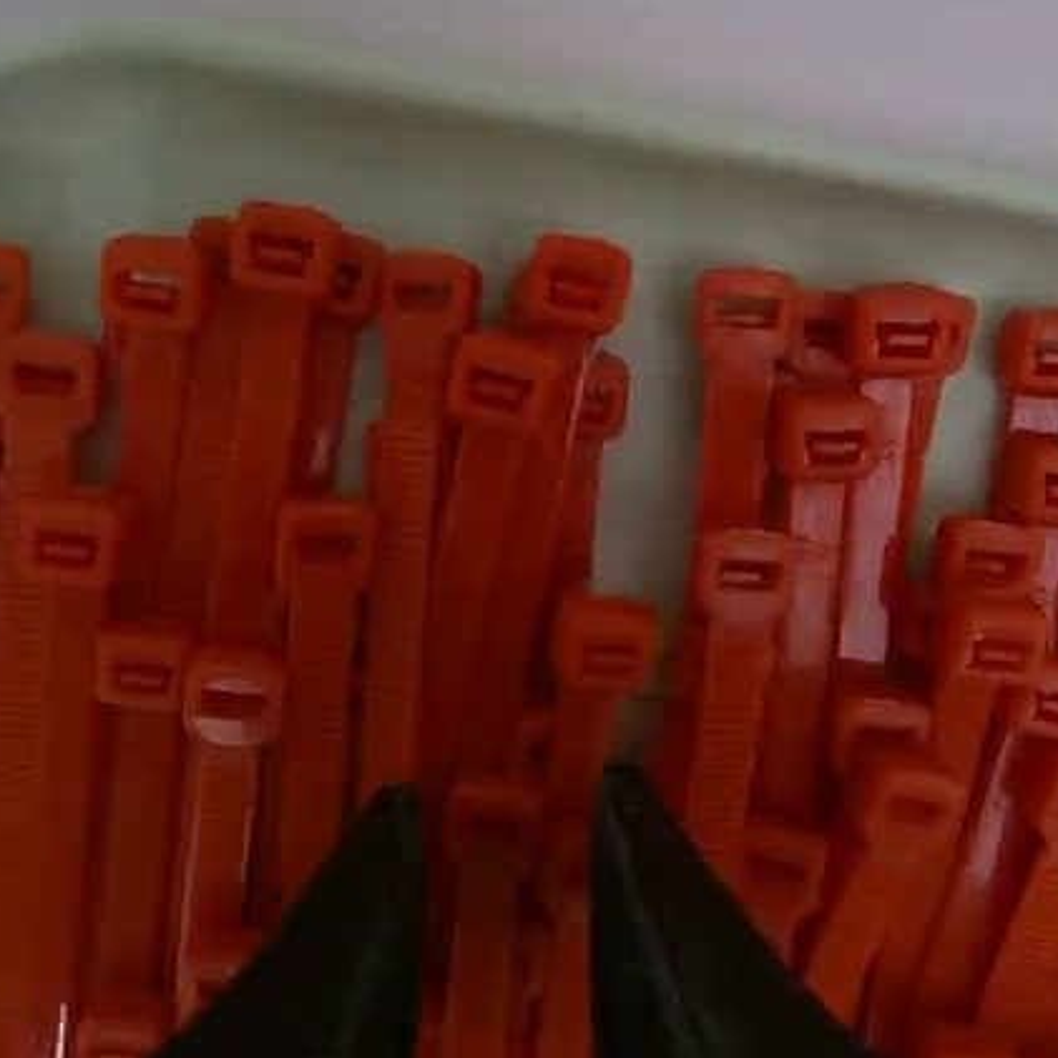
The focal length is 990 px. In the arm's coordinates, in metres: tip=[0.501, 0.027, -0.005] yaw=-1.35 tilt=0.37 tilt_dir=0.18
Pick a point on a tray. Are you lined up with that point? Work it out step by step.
Tray: at (56, 147)
Where the gripper would land: (508, 802)
Error right in the picture ≈ -0.044 m
Error up in the picture ≈ 0.066 m
Picture right, in the arm's axes = (cos(yaw), sin(yaw)) = (cos(-1.35), sin(-1.35)) = (0.219, -0.976)
Picture up, in the arm's axes = (-sin(yaw), cos(yaw)) = (0.976, 0.219)
Move = error right × picture right + error up × picture up = -0.044 × (0.219, -0.976) + 0.066 × (0.976, 0.219) = (0.055, 0.057) m
New position = tip + move = (0.501, 0.027) + (0.055, 0.057) = (0.556, 0.084) m
Length of the move = √(0.055² + 0.057²) = 0.079 m
Lined up (within 0.02 m)? 0.079 ≥ 0.02, so no
